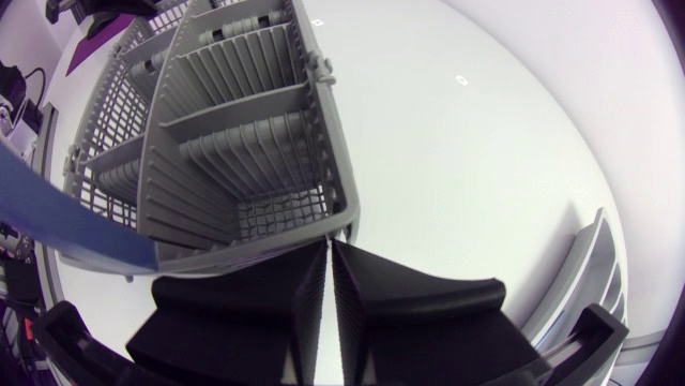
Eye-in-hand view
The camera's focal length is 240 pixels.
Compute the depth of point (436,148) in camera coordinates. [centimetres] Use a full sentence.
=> Point (436,148) has a depth from the camera of 24.2 centimetres.
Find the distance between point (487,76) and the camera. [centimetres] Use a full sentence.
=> The depth of point (487,76) is 31.7 centimetres.
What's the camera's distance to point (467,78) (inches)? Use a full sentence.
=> Relative to the camera, point (467,78) sits at a depth of 11.9 inches.
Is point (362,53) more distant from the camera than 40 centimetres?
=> No.
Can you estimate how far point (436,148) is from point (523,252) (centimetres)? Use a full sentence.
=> Measured in 3D, the distance from point (523,252) to point (436,148) is 15.9 centimetres.
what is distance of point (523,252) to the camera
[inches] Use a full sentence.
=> Point (523,252) is at a depth of 7.9 inches.
